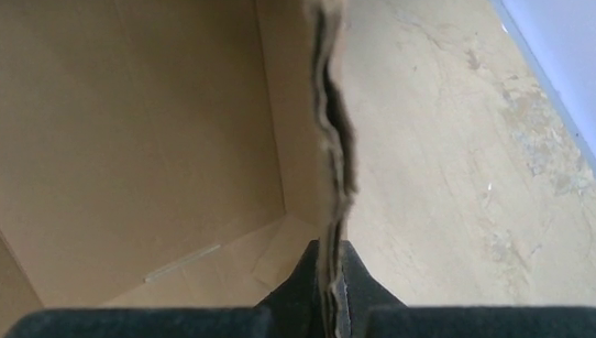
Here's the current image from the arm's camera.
the point at (64, 93) depth value	298 millimetres
the point at (125, 43) distance from viewpoint	300 millimetres
how much farther the point at (414, 139) is than the point at (240, 30)	133 millimetres
the point at (106, 182) z-depth	336 millimetres
